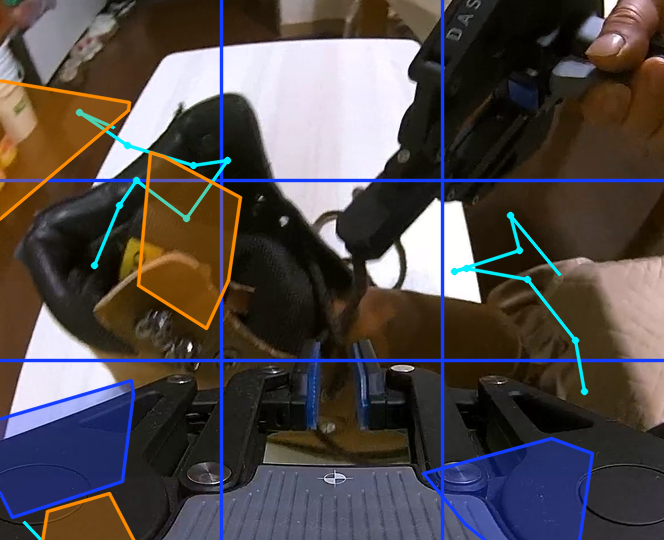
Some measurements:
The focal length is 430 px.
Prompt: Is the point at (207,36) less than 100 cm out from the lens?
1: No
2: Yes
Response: 1: No

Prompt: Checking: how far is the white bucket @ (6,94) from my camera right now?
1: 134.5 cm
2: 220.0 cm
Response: 1: 134.5 cm

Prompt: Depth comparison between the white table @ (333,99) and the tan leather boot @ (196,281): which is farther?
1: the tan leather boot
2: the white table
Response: 2: the white table

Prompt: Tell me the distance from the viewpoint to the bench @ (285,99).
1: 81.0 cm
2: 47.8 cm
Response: 2: 47.8 cm

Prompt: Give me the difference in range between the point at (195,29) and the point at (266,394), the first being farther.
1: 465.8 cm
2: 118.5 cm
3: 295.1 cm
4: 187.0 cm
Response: 4: 187.0 cm

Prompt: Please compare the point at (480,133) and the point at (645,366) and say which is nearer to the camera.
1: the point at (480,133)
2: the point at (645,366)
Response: 1: the point at (480,133)

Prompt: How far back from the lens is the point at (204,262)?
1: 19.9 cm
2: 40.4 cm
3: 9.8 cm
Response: 1: 19.9 cm

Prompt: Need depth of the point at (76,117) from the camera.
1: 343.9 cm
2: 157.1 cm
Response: 2: 157.1 cm

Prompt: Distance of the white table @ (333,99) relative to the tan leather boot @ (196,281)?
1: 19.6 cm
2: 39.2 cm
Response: 2: 39.2 cm

